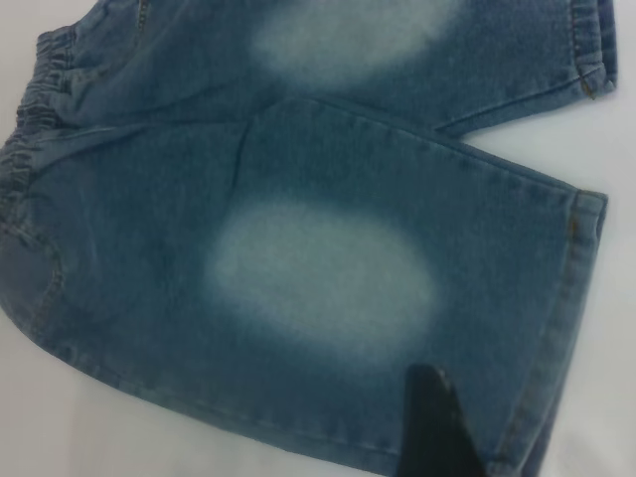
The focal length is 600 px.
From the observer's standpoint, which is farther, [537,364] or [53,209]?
[53,209]

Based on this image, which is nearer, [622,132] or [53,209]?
[622,132]

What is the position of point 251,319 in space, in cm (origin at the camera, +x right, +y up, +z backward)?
(-4.2, -5.2, -41.9)

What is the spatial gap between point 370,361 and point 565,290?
0.405 ft

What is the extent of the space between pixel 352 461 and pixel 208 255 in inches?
6.98

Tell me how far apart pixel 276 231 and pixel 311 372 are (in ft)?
0.339

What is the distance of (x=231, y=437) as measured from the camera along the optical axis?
1.335ft

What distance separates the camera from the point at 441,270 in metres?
0.383

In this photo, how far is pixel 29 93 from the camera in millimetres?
569

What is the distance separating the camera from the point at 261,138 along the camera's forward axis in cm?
46.0

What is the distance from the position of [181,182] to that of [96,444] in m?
0.205

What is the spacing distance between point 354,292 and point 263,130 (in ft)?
0.490

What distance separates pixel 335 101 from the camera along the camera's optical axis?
44.7 centimetres

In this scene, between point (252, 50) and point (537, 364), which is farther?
point (252, 50)

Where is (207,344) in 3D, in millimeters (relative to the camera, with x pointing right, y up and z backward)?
(-74, -71, -426)

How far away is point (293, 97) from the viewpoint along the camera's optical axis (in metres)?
0.462

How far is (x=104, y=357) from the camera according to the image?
1.503 feet

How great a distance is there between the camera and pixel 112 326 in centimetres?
46.2

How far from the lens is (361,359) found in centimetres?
38.4

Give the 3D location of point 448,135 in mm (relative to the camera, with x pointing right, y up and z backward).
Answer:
(92, 74, -412)

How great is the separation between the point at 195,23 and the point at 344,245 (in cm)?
25.7
